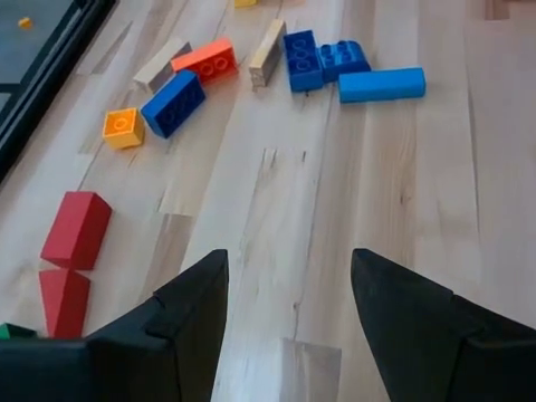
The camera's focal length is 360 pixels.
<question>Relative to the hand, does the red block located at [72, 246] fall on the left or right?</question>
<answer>Left</answer>
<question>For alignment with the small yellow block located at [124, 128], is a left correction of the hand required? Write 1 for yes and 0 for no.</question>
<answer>1</answer>
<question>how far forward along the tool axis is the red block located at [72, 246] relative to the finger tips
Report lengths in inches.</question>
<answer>Approx. 6.3 inches</answer>
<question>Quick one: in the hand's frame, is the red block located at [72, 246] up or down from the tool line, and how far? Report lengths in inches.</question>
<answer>2.9 inches down</answer>
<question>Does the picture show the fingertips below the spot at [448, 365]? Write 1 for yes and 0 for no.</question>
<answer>0</answer>
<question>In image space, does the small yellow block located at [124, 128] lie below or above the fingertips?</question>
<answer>Above</answer>
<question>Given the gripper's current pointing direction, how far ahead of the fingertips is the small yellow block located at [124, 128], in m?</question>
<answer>Approx. 0.262 metres</answer>
